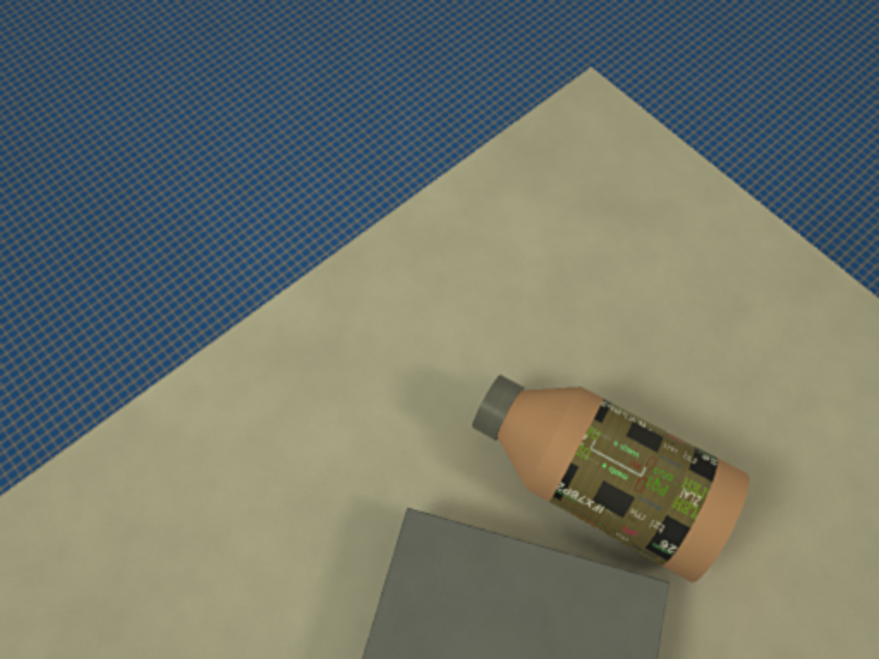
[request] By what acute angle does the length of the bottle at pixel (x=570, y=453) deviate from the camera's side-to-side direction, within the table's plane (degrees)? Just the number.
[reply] 30
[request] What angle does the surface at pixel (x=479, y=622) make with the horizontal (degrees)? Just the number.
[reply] 0
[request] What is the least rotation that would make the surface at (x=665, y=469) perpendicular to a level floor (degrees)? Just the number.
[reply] 84
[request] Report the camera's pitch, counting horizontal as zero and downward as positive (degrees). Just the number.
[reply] 66
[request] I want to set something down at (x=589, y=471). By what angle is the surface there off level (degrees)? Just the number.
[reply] 29
